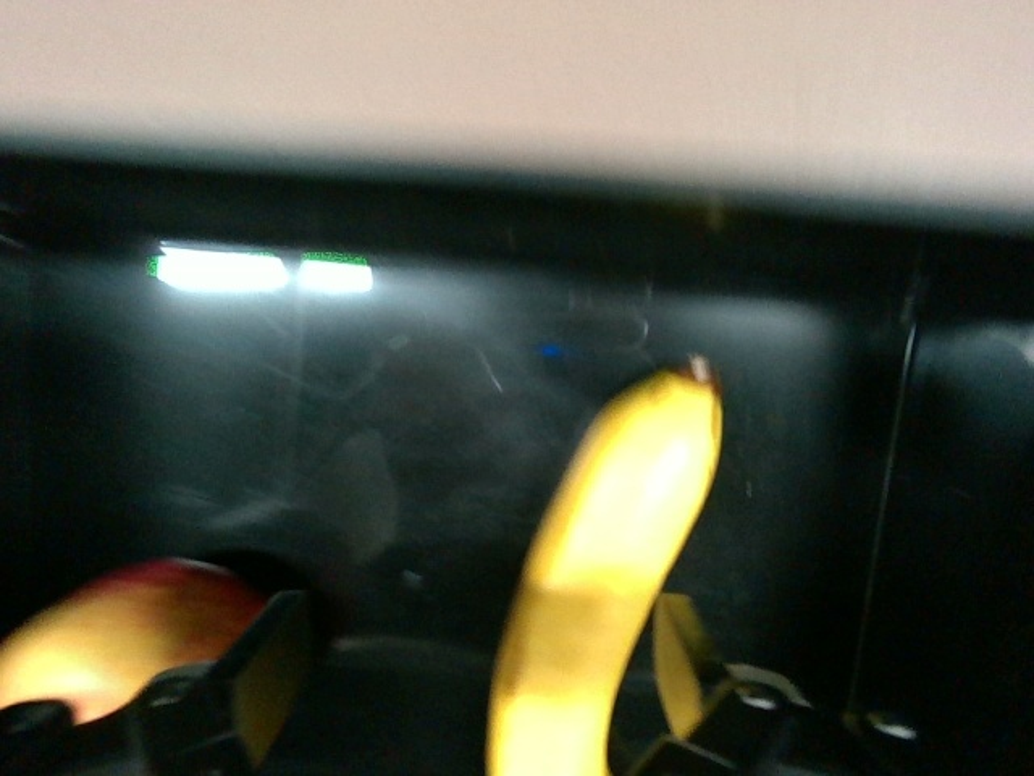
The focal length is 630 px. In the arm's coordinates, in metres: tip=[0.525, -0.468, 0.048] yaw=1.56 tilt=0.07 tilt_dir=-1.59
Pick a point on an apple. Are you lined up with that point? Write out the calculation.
Apple: pixel (120, 641)
Going straight down, the gripper lands at: (499, 575)
Offset right in the picture ≈ -0.092 m
Offset up in the picture ≈ 0.002 m
Picture right, in the arm's axes = (cos(yaw), sin(yaw)) = (cos(1.56), sin(1.56)) = (0.011, 1.000)
Picture up, in the arm's axes = (-sin(yaw), cos(yaw)) = (-1.000, 0.011)
Move = offset right * picture right + offset up * picture up = -0.092 * (0.011, 1.000) + 0.002 * (-1.000, 0.011) = (-0.003, -0.092) m
Goal = tip + move = (0.525, -0.468) + (-0.003, -0.092) = (0.522, -0.560) m
Distance to move = sqrt((-0.003)^2 + (-0.092)^2) = 0.092 m
Lined up (within 0.02 m)? 0.092 >= 0.02, so no
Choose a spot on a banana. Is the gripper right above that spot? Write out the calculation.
Banana: pixel (616, 552)
Going straight down, the gripper lands at: (499, 575)
Offset right in the picture ≈ 0.035 m
Offset up in the picture ≈ 0.021 m
Picture right, in the arm's axes = (cos(yaw), sin(yaw)) = (cos(1.56), sin(1.56)) = (0.011, 1.000)
Picture up, in the arm's axes = (-sin(yaw), cos(yaw)) = (-1.000, 0.011)
Move = offset right * picture right + offset up * picture up = 0.035 * (0.011, 1.000) + 0.021 * (-1.000, 0.011) = (-0.021, 0.035) m
Goal = tip + move = (0.525, -0.468) + (-0.021, 0.035) = (0.504, -0.433) m
Distance to move = sqrt((-0.021)^2 + 0.035^2) = 0.041 m
Lined up (within 0.02 m)? 0.041 >= 0.02, so no
